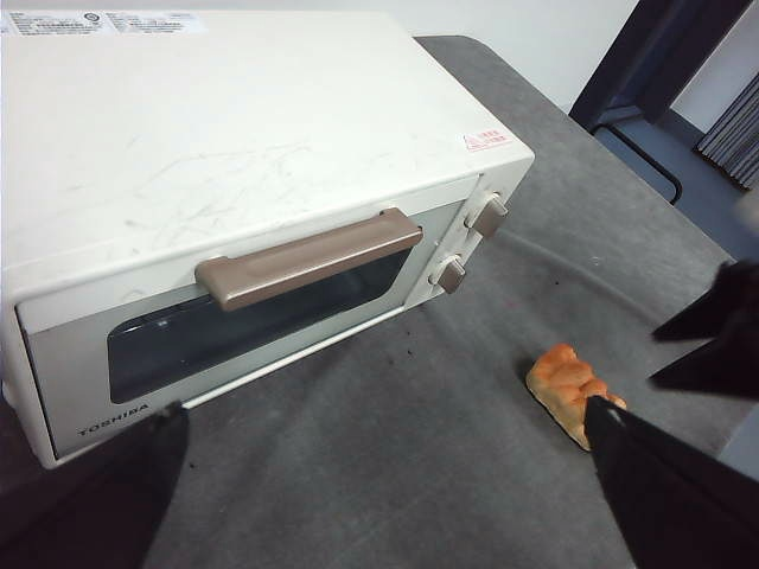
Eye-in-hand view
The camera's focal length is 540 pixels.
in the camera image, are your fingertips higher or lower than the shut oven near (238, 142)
lower
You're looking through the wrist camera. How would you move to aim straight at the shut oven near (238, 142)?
86 mm to the left and 39 mm up
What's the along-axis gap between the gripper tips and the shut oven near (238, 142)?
211 mm
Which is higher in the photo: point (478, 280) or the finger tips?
point (478, 280)
